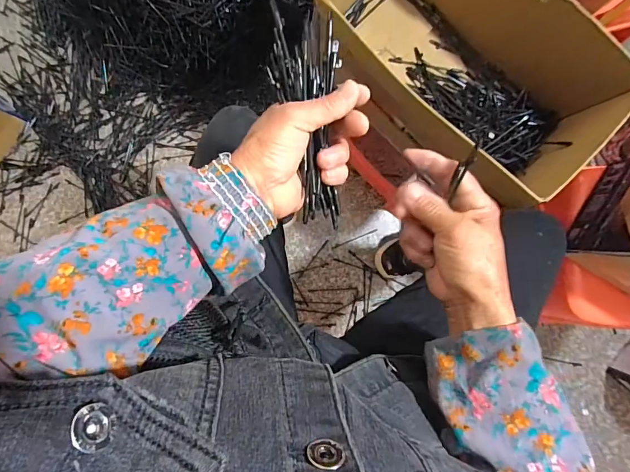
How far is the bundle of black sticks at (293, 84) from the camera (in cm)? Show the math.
Edge pixels: (309, 14), (308, 222)
Actual span ≈ 16.2 cm
Apparent span = √((309 − 308)² + (222 − 14)²) = 208 px
Focal length ≈ 380 px
Distance from the camera = focal length × actual span / apparent span = 380 × 16.2 / 208 = 29.6 cm
